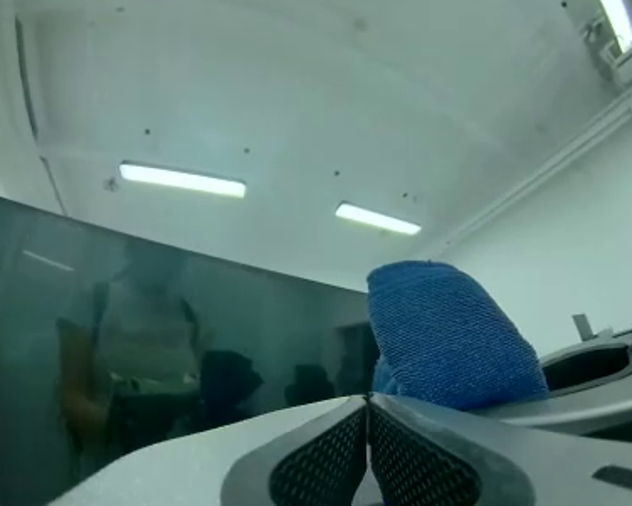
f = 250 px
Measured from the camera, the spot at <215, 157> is 278 cm away.
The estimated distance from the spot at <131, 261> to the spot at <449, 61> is 279 cm.
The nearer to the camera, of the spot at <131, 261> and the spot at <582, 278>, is the spot at <131, 261>.
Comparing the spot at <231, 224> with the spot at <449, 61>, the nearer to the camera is the spot at <449, 61>.
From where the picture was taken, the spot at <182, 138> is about 253 cm away.
